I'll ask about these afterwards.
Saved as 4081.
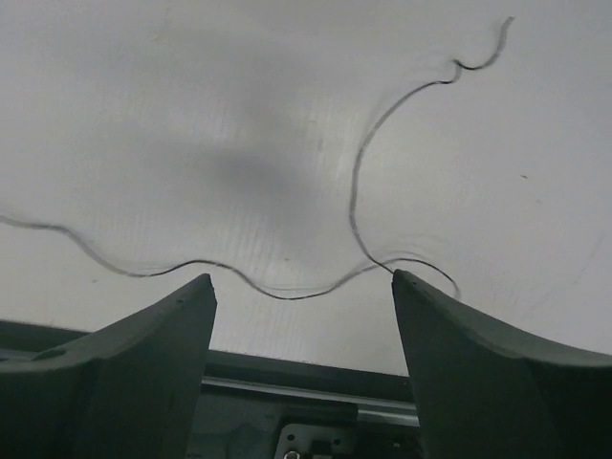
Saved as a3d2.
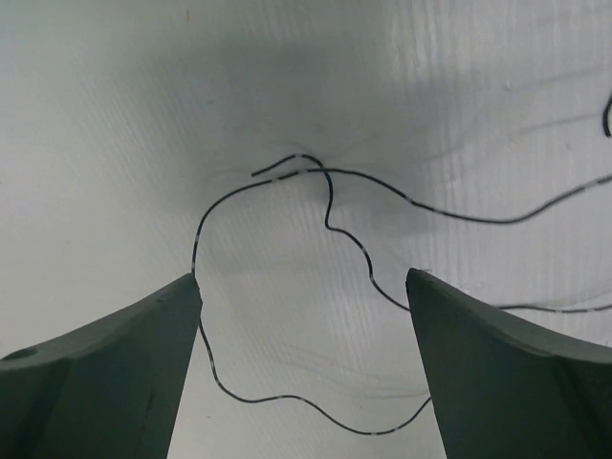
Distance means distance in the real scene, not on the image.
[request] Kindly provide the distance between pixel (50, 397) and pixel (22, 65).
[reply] 5.7 in
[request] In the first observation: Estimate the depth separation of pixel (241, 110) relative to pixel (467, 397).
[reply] 6.1 in
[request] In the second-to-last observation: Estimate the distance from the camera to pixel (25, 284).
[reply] 9.9 in
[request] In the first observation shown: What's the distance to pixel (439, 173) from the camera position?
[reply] 10.4 in
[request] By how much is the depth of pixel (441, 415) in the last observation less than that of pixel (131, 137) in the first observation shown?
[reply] 4.7 in
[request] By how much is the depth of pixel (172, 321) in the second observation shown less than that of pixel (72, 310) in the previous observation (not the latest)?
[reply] 5.7 in
